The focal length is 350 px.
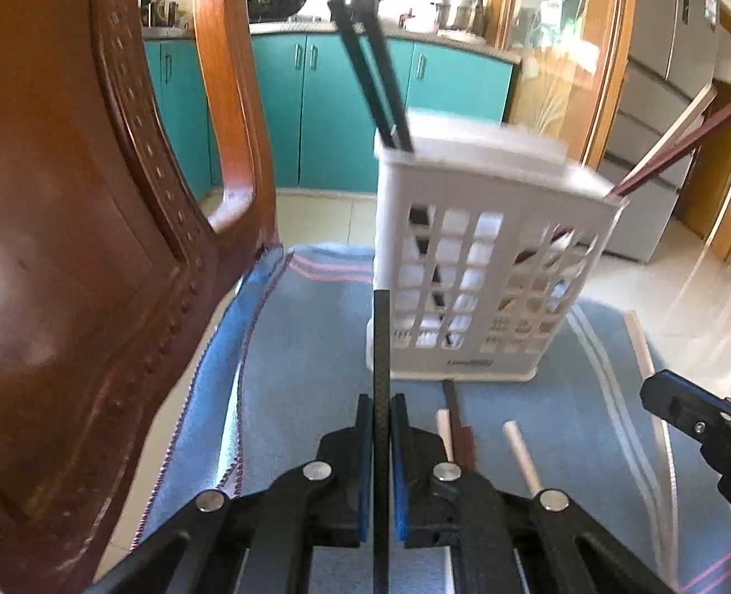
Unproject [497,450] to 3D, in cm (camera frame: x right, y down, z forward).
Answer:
(8.4, 9.8, 19.2)

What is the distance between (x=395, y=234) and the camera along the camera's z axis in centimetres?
15.3

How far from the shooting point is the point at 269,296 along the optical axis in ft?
0.87

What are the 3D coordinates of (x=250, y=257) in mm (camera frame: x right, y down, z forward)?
(-87, -30, 248)

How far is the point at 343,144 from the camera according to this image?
1.32 meters

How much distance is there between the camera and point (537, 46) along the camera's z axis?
3.057 ft

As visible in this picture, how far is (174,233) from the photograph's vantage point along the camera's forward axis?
15.4 centimetres

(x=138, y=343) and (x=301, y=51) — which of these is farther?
(x=301, y=51)

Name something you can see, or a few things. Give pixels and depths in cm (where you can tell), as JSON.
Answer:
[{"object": "white utensil basket", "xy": [484, 273]}, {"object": "black chopstick", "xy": [380, 351]}, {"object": "blue towel", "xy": [310, 351], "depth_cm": 24.2}]

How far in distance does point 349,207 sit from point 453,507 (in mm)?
1433

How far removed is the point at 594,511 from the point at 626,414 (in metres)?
0.10

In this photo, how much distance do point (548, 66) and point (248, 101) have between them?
3.935ft

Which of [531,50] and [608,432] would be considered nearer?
[608,432]

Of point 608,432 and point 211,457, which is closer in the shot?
point 211,457

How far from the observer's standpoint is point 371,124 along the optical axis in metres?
1.27

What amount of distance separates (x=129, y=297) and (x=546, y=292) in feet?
0.69

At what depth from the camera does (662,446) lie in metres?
0.18

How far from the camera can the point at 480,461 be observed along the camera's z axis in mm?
185
